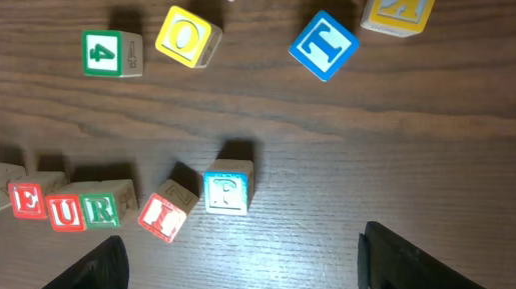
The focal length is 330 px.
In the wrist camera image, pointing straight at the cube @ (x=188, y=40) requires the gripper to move up.
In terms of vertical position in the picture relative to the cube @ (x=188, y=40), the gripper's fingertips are further down.
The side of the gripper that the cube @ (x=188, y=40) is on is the left.
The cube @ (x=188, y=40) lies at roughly 204 millimeters from the camera.
